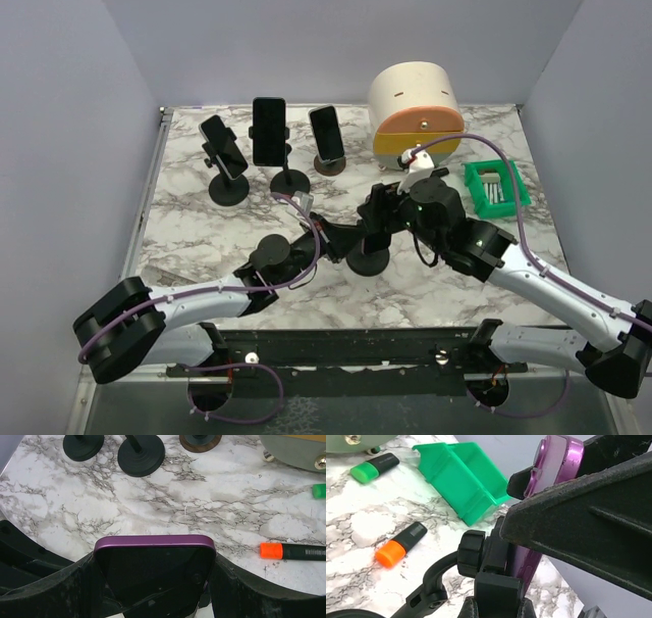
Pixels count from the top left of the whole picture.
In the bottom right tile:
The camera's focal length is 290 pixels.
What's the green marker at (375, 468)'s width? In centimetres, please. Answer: About 3.0 centimetres
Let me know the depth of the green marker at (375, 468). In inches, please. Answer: About 17.0 inches
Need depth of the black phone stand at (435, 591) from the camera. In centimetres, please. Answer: About 18.8 centimetres
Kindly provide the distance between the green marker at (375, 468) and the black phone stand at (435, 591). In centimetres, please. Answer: About 33.4 centimetres
